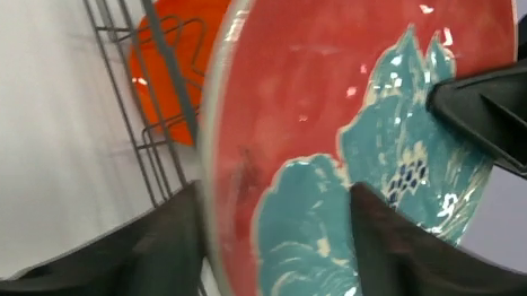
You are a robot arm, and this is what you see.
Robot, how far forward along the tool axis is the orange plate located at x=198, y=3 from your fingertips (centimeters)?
25.7
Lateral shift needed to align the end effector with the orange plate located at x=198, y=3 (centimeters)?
left 8.2
